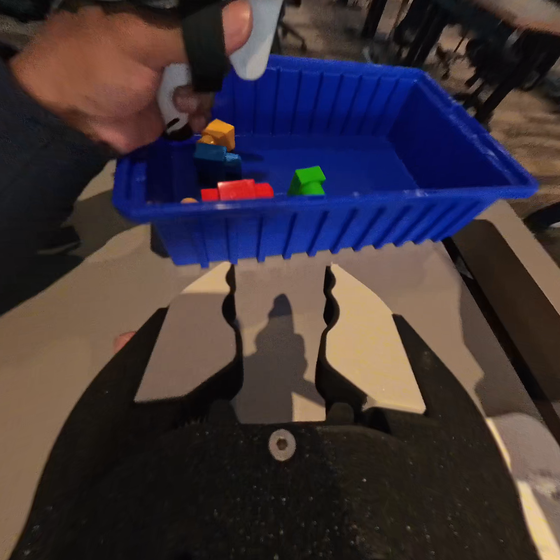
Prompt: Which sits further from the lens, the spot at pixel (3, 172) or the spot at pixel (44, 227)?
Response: The spot at pixel (44, 227)

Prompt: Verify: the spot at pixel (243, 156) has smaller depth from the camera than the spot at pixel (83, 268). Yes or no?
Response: No

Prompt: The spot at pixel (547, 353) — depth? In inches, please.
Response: Around 10.8 inches

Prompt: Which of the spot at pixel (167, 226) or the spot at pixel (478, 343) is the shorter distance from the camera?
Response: The spot at pixel (167, 226)

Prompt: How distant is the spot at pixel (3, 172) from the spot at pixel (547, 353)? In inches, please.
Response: Around 20.2 inches

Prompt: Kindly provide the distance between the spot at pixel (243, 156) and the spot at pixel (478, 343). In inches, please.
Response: Around 15.5 inches

